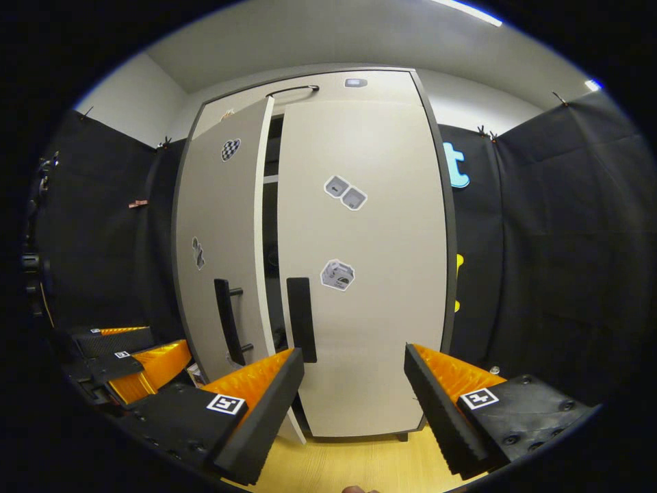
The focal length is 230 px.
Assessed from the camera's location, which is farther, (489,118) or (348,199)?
(489,118)

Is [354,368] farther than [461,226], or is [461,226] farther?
[461,226]

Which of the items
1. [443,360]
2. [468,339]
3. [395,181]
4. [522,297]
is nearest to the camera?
[443,360]

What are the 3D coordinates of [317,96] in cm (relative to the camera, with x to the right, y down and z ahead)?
(-3.1, -35.1, 35.2)

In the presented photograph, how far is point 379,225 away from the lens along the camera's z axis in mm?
315

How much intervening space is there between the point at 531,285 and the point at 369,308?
3.063 ft

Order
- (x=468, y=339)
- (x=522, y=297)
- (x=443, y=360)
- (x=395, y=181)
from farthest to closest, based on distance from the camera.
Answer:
(x=468, y=339), (x=522, y=297), (x=395, y=181), (x=443, y=360)

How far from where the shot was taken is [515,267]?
2.581ft

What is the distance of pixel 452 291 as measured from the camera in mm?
298

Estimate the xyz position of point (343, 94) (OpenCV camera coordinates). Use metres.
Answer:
(0.022, -0.352, 0.344)

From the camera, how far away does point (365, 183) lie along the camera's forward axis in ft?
1.050

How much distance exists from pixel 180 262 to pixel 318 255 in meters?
0.278

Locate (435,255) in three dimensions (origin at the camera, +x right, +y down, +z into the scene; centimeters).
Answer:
(16.2, 1.5, 30.3)

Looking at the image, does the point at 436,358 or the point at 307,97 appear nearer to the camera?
the point at 436,358

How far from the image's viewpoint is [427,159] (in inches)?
12.14

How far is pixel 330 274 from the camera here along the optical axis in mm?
321

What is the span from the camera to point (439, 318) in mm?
298

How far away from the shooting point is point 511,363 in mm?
648

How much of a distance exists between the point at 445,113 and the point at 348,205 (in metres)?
1.307

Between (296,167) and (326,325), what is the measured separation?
0.954ft

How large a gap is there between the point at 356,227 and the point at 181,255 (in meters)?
0.328

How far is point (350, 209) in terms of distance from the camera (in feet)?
1.055

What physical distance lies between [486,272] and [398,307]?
3.008ft
